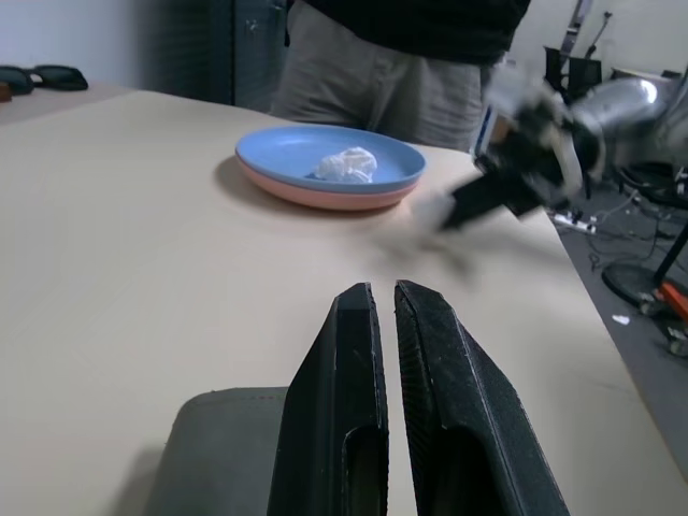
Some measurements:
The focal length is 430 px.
the spot at (587, 343) depth	28 centimeters.
Euclidean the spot at (289, 392)–the spot at (330, 315)	2 centimeters.
the spot at (289, 392) camera range	7 centimeters.
